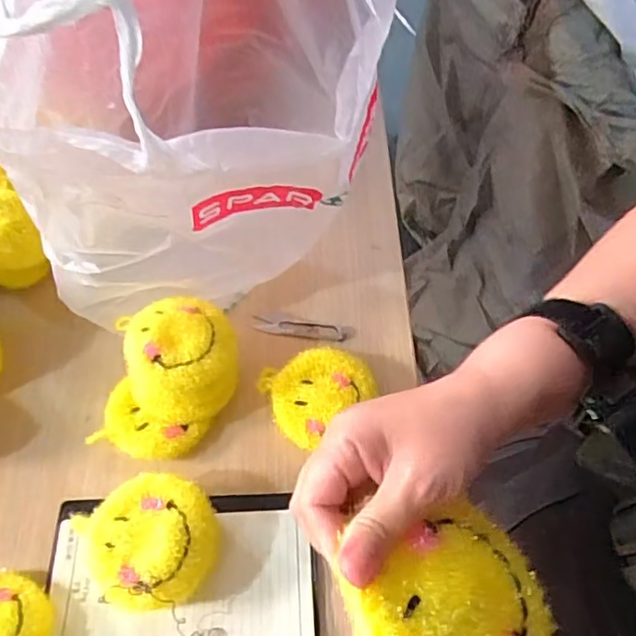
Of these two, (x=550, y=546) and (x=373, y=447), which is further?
(x=550, y=546)

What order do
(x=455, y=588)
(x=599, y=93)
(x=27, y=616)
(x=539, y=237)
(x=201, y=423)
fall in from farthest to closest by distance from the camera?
1. (x=539, y=237)
2. (x=599, y=93)
3. (x=201, y=423)
4. (x=27, y=616)
5. (x=455, y=588)

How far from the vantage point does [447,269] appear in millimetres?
1218

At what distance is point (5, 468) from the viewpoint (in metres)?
0.61

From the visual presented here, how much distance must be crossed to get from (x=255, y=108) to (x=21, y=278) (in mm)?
423

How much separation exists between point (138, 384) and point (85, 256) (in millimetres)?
146

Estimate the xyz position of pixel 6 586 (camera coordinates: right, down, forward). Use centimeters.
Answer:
(-28.9, 24.9, 52.9)

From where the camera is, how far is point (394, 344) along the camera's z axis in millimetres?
705

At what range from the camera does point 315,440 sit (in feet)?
1.94

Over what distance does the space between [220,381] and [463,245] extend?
735 millimetres

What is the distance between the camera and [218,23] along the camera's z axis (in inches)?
27.60

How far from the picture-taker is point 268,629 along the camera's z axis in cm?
53.4

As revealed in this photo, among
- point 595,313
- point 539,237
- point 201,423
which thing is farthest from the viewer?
point 539,237

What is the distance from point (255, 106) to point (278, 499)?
1.904 feet

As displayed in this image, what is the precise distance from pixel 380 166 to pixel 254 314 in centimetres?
24.8

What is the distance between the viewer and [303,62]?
2.303ft

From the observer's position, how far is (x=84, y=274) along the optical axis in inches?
22.09

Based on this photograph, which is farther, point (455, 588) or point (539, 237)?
point (539, 237)

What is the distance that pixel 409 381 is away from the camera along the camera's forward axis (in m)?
0.69

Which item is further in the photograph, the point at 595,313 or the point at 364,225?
the point at 364,225

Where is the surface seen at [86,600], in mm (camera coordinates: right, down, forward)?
(-217, 265, 536)

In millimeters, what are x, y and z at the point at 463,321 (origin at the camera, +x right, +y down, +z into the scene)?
(307, 7, 1206)

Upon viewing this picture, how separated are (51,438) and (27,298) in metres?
0.18
